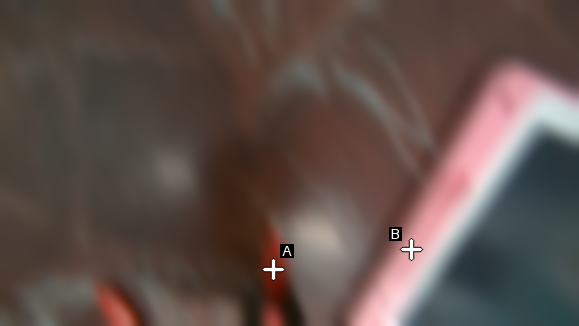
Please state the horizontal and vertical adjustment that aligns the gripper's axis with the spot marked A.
right: 0.001 m, up: 0.018 m
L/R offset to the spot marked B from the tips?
right: 0.056 m
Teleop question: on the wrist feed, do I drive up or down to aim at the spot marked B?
up
